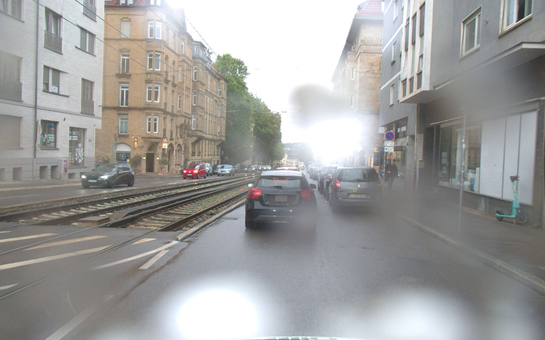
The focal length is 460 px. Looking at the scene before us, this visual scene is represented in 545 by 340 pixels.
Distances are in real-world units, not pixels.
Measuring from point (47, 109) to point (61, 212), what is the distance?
18.1 meters

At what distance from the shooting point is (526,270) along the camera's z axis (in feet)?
21.3

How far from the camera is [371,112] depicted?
5134 cm

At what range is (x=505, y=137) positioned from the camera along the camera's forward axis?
44.8 feet

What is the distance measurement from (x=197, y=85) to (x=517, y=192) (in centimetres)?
6112

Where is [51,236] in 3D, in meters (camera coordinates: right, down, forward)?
(-4.50, 1.32, 9.14)

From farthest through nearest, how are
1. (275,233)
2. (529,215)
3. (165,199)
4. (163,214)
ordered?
(165,199) > (163,214) > (529,215) > (275,233)

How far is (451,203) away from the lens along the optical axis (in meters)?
18.1

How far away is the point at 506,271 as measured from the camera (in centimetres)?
688

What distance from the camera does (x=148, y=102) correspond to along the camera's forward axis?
173ft

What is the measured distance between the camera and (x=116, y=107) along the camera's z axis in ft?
173

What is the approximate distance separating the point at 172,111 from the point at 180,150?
7.04 m

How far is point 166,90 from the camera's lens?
5651cm

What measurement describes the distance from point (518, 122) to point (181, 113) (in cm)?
5194

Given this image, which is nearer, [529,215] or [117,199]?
[529,215]

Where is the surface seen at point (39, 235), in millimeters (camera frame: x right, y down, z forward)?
(-4715, 1285, 9089)

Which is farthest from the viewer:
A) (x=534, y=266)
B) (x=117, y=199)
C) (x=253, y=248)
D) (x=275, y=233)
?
(x=117, y=199)

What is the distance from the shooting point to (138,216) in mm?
13217

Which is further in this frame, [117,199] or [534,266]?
[117,199]

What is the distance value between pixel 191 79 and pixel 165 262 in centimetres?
5963

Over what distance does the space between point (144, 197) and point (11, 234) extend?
497 inches

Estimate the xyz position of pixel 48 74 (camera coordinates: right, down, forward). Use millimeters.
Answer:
(-15069, -5828, 30190)

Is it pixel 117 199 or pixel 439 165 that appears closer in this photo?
pixel 117 199
